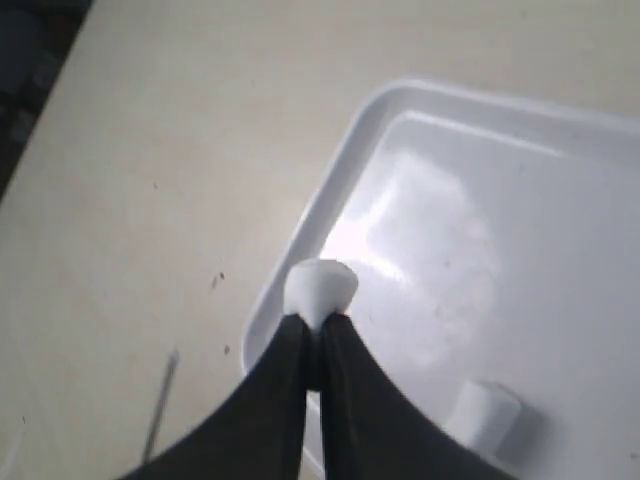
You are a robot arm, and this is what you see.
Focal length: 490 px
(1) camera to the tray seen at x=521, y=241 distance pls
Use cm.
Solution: Approx. 19.7 cm
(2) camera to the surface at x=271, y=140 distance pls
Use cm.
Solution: Approx. 32.9 cm
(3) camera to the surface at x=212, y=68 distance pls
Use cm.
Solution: Approx. 41.1 cm
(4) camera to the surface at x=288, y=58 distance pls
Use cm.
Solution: Approx. 34.1 cm
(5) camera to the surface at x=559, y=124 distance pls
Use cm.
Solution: Approx. 19.5 cm
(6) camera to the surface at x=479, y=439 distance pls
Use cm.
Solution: Approx. 18.6 cm
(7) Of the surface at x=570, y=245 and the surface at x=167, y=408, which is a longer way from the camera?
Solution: The surface at x=167, y=408
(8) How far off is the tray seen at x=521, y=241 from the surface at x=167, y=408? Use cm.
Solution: Approx. 25.1 cm
